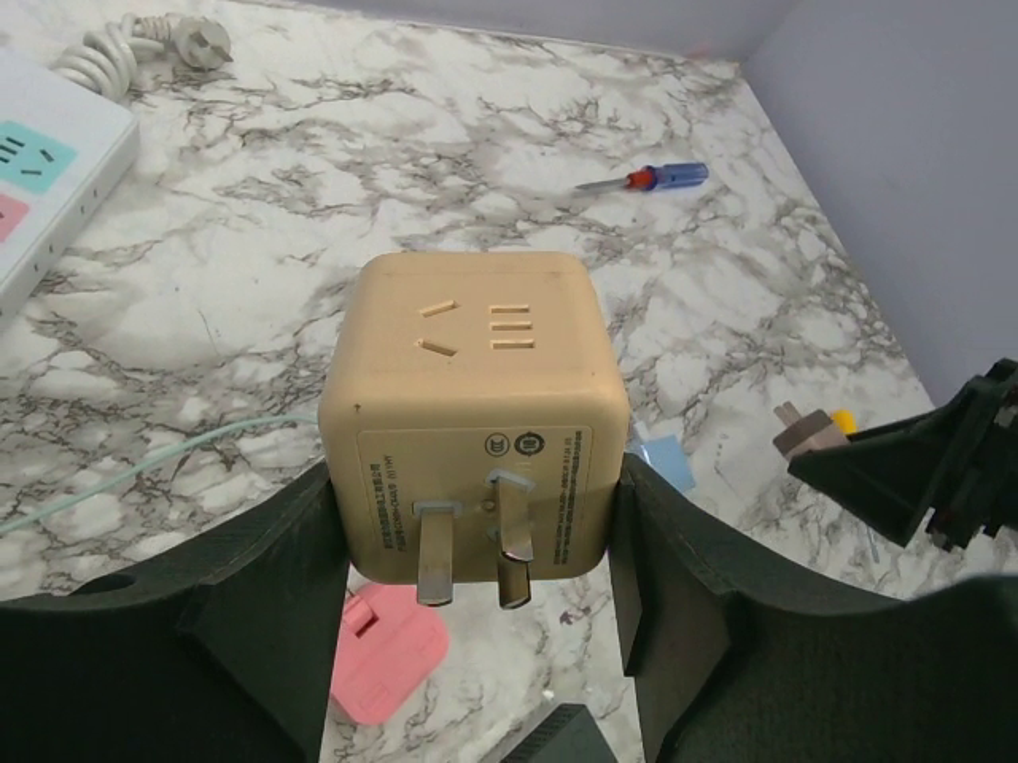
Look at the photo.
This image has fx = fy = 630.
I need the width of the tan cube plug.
55 mm
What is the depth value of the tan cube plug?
108 mm
